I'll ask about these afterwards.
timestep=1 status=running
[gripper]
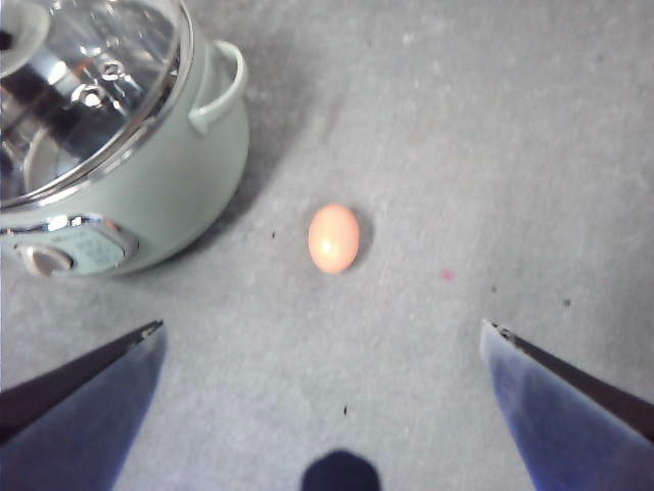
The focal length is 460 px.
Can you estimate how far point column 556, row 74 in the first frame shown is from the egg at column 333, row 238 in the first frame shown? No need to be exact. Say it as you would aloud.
Twenty-six centimetres.
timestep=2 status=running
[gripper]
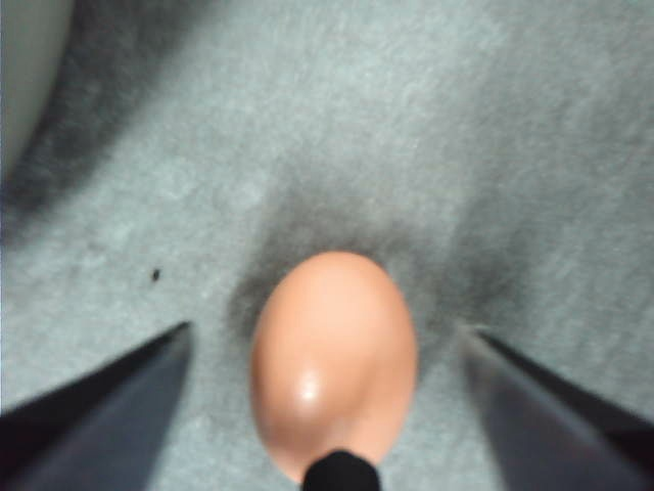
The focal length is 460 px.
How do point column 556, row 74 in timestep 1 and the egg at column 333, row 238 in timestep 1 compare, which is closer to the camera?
The egg at column 333, row 238 in timestep 1.
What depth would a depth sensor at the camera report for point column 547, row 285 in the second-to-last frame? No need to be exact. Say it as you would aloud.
Thirty-six centimetres.
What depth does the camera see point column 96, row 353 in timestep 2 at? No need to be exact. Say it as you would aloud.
Fifteen centimetres.
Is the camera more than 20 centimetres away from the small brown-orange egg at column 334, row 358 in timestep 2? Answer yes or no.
No.
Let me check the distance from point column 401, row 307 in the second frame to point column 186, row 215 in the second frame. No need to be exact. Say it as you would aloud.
Eight centimetres.
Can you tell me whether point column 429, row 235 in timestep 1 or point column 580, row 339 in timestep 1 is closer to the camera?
Point column 580, row 339 in timestep 1.
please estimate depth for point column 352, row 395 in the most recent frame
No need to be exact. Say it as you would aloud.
Eleven centimetres.
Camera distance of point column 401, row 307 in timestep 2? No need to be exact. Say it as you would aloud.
Twelve centimetres.
